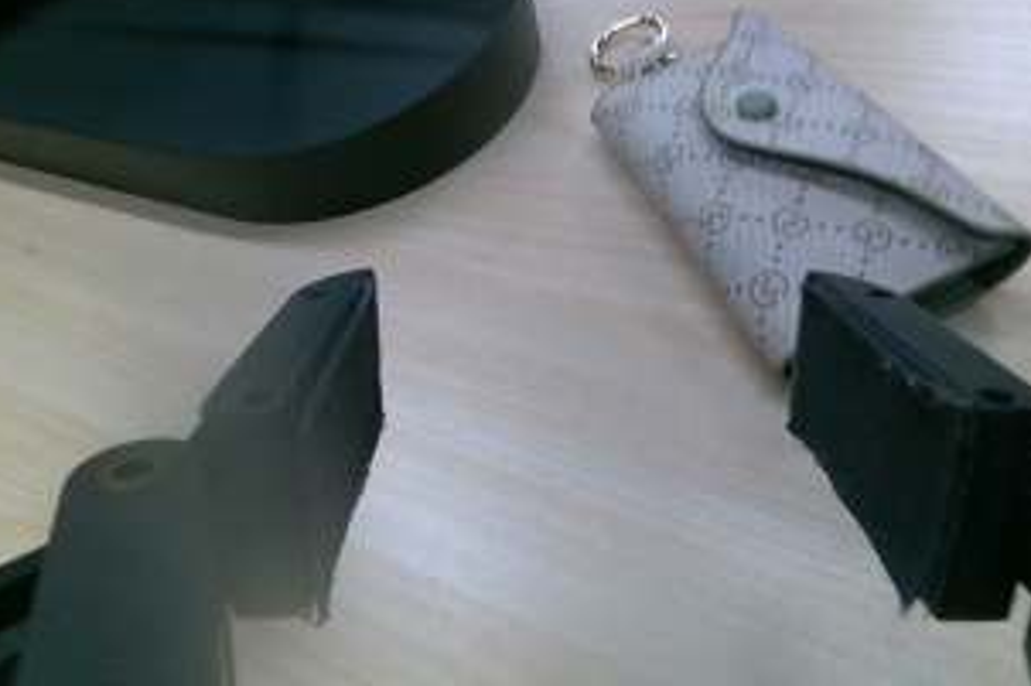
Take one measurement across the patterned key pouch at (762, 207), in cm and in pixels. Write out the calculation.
True size ≈ 6.1 cm
Edge pixels: (693, 258), (886, 117)
Size in pixels = √((886 − 693)² + (258 − 117)²) = 239 px
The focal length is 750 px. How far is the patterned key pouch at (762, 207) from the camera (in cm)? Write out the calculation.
Distance = focal length × true size / size in pixels = 750 × 6.1 / 239 = 19.1 cm
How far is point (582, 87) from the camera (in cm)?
25.6
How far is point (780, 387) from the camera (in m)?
0.174
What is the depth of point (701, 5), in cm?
27.4
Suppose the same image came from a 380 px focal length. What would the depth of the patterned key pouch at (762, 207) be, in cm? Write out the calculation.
Distance = focal length × true size / size in pixels = 380 × 6.1 / 239 = 9.7 cm
